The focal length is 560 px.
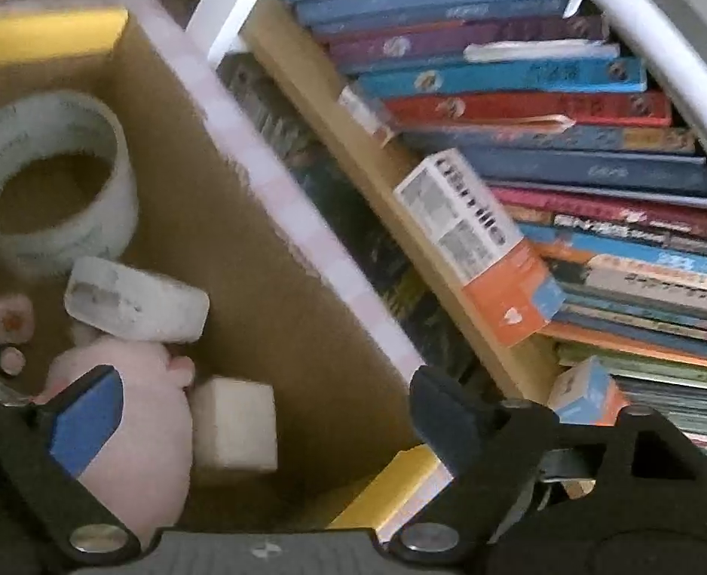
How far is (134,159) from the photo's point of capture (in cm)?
24.7

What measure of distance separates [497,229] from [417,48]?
0.514 ft

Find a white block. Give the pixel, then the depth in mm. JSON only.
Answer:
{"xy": [237, 422], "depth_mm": 228}

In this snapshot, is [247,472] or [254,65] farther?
[254,65]

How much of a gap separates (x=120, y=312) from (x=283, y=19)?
356 millimetres

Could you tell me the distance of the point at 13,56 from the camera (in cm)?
19.1

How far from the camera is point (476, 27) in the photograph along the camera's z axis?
0.388m

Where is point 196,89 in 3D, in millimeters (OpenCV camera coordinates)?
(-119, -153, 404)

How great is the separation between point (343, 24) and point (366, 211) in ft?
0.561

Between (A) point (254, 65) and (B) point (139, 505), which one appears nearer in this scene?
(B) point (139, 505)

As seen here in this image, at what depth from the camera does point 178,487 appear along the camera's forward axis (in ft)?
0.607

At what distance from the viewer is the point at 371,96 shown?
444mm

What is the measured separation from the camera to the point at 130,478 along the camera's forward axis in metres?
0.170

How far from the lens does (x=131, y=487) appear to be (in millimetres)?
168

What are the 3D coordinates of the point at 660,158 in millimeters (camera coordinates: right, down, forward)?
(218, -83, 344)

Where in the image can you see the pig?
(132,418)

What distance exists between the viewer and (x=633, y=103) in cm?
34.4

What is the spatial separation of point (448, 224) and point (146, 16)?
303mm

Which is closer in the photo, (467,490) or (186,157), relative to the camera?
(467,490)
